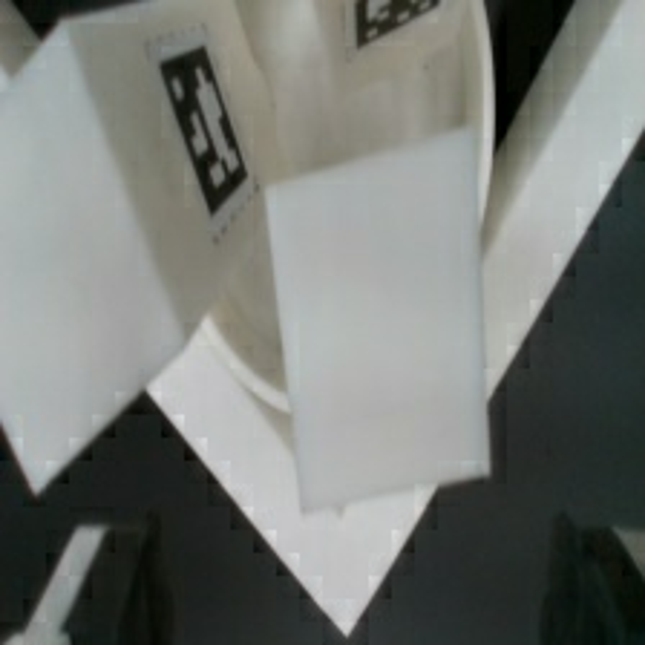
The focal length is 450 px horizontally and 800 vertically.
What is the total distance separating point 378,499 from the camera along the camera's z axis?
0.511 ft

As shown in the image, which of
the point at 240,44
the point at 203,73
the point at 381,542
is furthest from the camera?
the point at 381,542

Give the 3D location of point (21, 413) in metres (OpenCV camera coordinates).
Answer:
(-0.056, 0.010, 0.084)

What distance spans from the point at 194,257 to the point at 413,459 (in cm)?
4.9

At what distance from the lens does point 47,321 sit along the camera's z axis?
0.265 ft

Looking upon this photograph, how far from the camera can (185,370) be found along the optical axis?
14.7cm

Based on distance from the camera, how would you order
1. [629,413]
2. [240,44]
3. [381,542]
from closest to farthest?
[240,44], [381,542], [629,413]

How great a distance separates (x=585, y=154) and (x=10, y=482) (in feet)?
0.733

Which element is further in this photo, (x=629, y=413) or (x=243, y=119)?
(x=629, y=413)

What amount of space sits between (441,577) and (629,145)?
117 mm

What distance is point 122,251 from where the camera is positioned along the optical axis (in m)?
0.080

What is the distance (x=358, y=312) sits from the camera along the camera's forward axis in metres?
0.079

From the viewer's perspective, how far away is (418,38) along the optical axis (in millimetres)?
117

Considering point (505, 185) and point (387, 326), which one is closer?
point (387, 326)

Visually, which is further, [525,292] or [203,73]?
[525,292]

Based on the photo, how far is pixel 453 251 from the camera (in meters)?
0.077

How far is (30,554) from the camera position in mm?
193

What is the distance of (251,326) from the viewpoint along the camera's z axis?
0.162 meters

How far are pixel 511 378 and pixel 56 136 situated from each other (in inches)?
6.30

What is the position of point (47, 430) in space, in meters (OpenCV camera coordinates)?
(-0.052, 0.012, 0.085)

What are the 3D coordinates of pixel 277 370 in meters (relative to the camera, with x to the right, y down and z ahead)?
(-0.017, 0.010, 0.154)

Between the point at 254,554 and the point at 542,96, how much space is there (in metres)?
0.147
